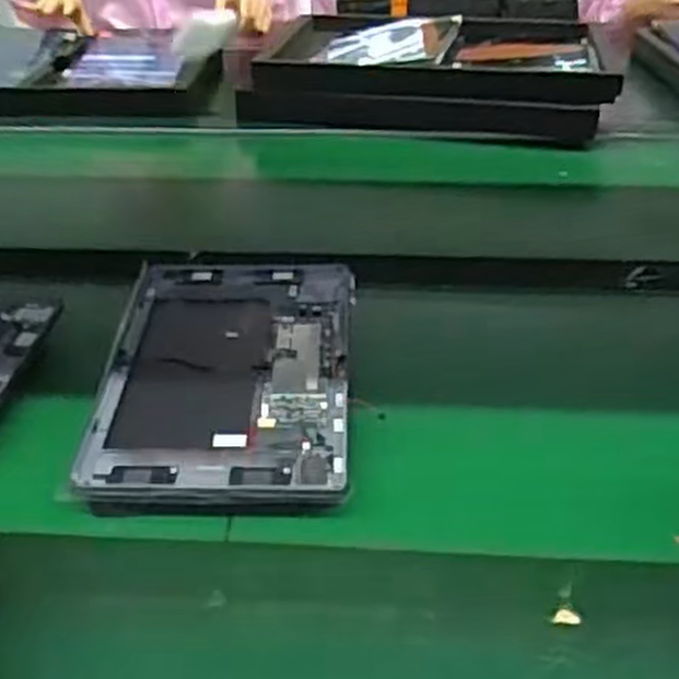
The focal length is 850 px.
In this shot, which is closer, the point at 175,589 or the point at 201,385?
the point at 175,589

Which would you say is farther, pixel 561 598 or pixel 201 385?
pixel 201 385

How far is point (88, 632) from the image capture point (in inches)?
16.47

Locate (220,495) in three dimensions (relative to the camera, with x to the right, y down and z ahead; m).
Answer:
(-0.070, 0.091, 0.495)

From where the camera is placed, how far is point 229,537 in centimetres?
49.7

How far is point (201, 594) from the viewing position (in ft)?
1.475

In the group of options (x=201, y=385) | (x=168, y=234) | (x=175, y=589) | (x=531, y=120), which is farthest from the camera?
(x=168, y=234)

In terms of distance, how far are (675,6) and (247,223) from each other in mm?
742

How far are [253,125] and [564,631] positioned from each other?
783 millimetres

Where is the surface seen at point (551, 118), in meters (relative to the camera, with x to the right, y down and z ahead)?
(0.249, -0.260, 1.000)

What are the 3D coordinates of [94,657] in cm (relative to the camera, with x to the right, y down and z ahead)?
(-11.8, 15.3, 40.8)

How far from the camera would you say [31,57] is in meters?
1.225

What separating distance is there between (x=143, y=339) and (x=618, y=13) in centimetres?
116.3

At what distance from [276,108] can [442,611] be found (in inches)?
30.29

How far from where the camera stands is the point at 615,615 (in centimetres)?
44.9

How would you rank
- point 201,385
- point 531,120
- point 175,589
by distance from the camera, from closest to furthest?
1. point 175,589
2. point 201,385
3. point 531,120

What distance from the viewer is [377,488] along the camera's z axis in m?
0.560

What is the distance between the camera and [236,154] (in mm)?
1074

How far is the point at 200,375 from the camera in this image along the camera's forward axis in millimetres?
584

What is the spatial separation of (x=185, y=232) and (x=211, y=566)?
28.04 inches

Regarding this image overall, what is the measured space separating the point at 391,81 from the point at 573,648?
2.557ft

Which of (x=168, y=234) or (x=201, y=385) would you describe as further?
(x=168, y=234)

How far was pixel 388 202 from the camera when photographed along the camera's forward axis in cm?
111.7
